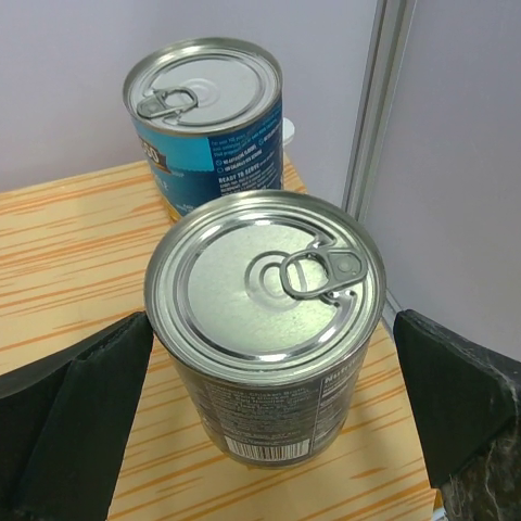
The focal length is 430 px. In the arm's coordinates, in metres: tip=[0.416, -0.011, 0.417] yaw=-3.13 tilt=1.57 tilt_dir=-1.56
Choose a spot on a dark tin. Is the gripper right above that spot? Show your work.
Dark tin: at (265, 288)
Where the gripper would land: (274, 318)
Error right in the picture ≈ -0.003 m
Error up in the picture ≈ 0.006 m
Picture right, in the arm's axes = (cos(yaw), sin(yaw)) = (cos(-3.13), sin(-3.13)) = (-1.000, -0.012)
Picture up, in the arm's axes = (-sin(yaw), cos(yaw)) = (0.012, -1.000)
Move = error right * picture right + error up * picture up = -0.003 * (-1.000, -0.012) + 0.006 * (0.012, -1.000) = (0.003, -0.006) m
Target = tip + move = (0.416, -0.011) + (0.003, -0.006) = (0.419, -0.017) m
Length of the move = sqrt(0.003^2 + (-0.006)^2) = 0.007 m
Lined up (within 0.02 m)? 0.007 < 0.02, so yes
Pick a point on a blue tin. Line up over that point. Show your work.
Blue tin: at (205, 119)
Where the gripper would land: (274, 318)
Error right in the picture ≈ -0.037 m
Error up in the picture ≈ 0.118 m
Picture right, in the arm's axes = (cos(yaw), sin(yaw)) = (cos(-3.13), sin(-3.13)) = (-1.000, -0.012)
Picture up, in the arm's axes = (-sin(yaw), cos(yaw)) = (0.012, -1.000)
Move = error right * picture right + error up * picture up = -0.037 * (-1.000, -0.012) + 0.118 * (0.012, -1.000) = (0.038, -0.118) m
Target = tip + move = (0.416, -0.011) + (0.038, -0.118) = (0.454, -0.129) m
Length of the move = sqrt(0.038^2 + (-0.118)^2) = 0.124 m
Already lined up (within 0.02 m)? 0.124 >= 0.02, so no
